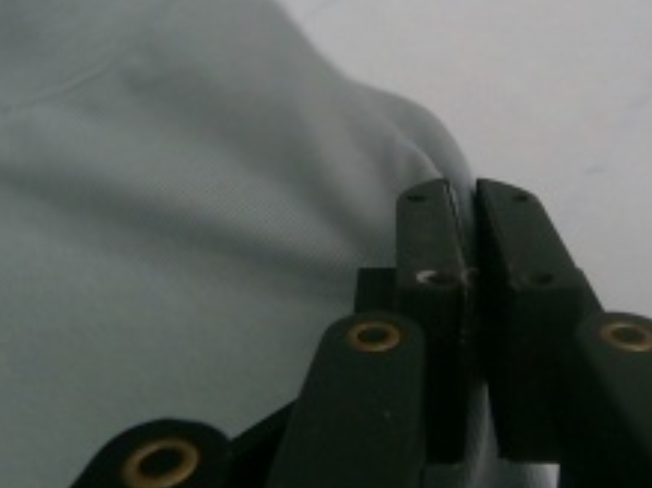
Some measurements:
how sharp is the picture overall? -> it's fairly soft and a bit blurry, without much fine detail.
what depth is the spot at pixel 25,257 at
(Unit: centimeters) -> Maybe 10.2 centimeters.
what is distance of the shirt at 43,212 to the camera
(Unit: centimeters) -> Maybe 10.4 centimeters.
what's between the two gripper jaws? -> a fold of grey fabric
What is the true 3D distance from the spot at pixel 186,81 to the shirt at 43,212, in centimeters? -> My estimate is 3.2 centimeters.
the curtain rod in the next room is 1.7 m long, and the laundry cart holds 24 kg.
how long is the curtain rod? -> the curtain rod is 1.7 m long.
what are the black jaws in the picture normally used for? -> gripping and holding things
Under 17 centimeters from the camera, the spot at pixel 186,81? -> yes
